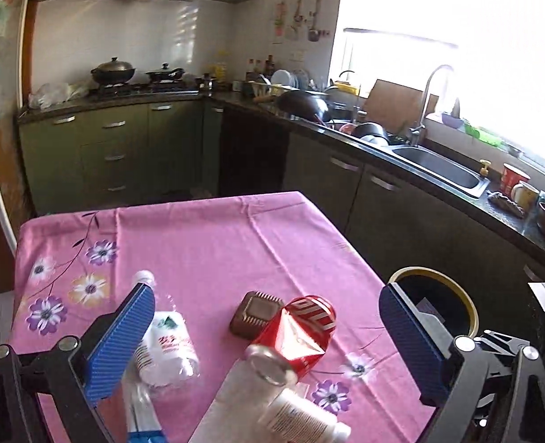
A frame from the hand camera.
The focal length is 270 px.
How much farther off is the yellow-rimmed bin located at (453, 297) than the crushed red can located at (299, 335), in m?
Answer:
0.25 m
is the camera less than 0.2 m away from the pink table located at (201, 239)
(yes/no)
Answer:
no
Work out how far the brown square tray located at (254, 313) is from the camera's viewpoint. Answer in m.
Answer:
0.33 m
